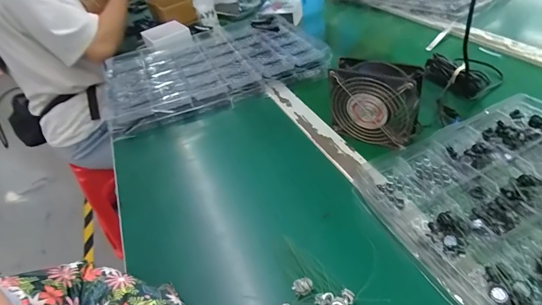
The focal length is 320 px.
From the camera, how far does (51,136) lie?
3.312ft

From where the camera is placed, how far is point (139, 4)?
49.18 inches

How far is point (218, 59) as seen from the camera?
73.4cm

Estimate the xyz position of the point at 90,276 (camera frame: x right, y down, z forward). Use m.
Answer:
(-0.169, 0.116, 0.298)

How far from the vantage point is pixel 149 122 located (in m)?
0.582

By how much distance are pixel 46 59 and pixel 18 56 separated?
0.061 metres

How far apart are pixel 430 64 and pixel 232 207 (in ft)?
1.663

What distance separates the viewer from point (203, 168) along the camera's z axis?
0.670m

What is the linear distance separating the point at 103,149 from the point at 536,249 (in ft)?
3.312

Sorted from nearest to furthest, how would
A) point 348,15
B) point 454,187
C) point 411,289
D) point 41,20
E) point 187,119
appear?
point 411,289 → point 454,187 → point 187,119 → point 41,20 → point 348,15

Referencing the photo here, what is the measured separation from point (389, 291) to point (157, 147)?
47.6 cm

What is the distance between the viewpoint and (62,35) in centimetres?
81.1

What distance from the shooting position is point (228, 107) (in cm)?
61.2

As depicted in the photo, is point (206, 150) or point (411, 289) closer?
point (411, 289)

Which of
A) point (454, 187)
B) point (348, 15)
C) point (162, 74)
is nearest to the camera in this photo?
point (454, 187)

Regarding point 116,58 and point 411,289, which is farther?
point 116,58

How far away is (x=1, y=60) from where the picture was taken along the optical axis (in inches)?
33.44

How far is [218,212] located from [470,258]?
20.76 inches

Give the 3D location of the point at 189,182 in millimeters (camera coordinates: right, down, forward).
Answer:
(-175, 64, 689)

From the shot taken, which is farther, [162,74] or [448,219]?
[162,74]

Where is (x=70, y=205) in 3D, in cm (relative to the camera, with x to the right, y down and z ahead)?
(-107.0, 28.2, 170.6)

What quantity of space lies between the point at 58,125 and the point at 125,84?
466 mm

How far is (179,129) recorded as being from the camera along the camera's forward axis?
60.1cm
